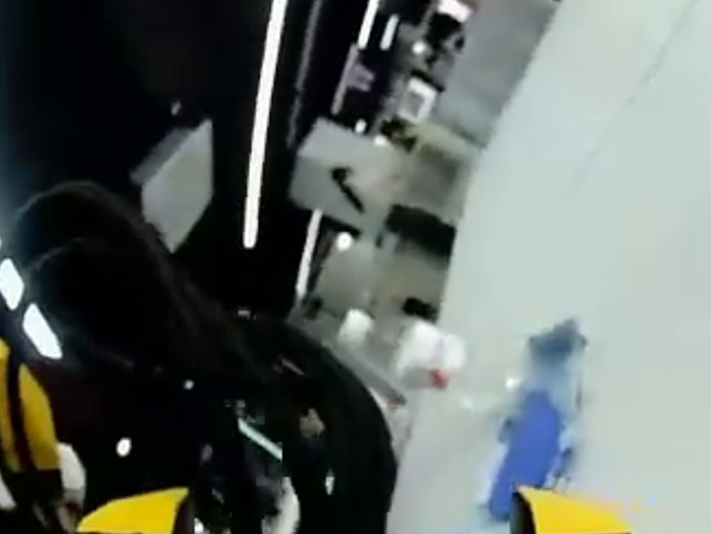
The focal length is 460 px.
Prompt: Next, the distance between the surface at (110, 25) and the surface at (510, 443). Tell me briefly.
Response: Approximately 2.832 m.

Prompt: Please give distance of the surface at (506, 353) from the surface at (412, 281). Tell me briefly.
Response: The distance is about 4.111 m.

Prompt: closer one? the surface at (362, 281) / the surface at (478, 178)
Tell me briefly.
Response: It's the surface at (478, 178).

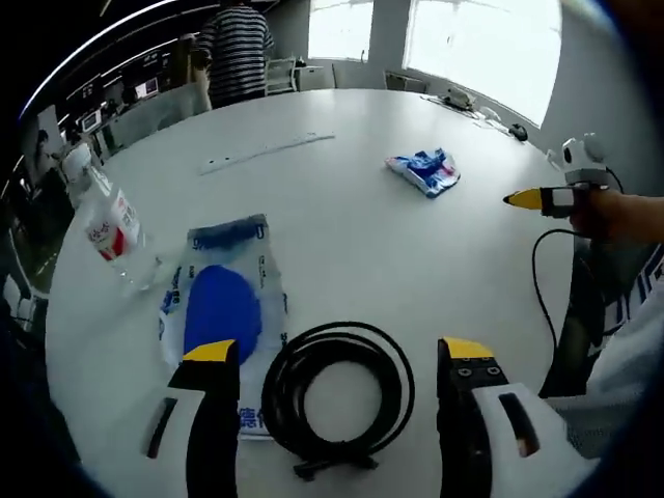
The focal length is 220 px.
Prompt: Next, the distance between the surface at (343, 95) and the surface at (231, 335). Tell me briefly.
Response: Approximately 0.971 m.

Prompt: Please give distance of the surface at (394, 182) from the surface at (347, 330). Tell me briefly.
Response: The distance is about 0.249 m.

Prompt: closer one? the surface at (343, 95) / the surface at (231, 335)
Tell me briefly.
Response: It's the surface at (231, 335).

